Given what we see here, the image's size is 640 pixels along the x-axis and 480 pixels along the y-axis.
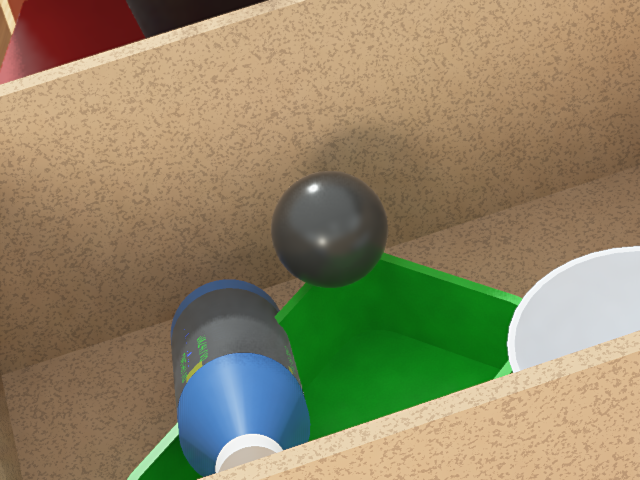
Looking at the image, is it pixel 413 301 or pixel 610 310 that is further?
pixel 413 301

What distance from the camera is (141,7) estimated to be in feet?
3.54

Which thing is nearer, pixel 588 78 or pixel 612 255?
pixel 612 255

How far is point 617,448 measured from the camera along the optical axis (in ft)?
2.29

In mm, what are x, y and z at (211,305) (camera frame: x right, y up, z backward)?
(-52, -32, -883)

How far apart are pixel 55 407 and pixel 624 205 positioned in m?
0.32

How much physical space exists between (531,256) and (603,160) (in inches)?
2.91

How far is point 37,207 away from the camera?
916 mm

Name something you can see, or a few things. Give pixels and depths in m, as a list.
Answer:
- ball [329,229]: 0.859 m

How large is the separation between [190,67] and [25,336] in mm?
178

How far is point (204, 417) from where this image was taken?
783 mm

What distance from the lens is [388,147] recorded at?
953mm

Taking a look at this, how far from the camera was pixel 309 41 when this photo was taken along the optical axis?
2.953 ft

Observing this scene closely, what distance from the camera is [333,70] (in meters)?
0.91

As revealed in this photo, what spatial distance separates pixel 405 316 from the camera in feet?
3.03

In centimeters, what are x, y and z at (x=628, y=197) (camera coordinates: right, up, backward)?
(16.6, 2.3, -98.8)

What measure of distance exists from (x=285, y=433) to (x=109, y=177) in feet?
0.66

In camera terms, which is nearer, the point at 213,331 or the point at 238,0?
the point at 213,331
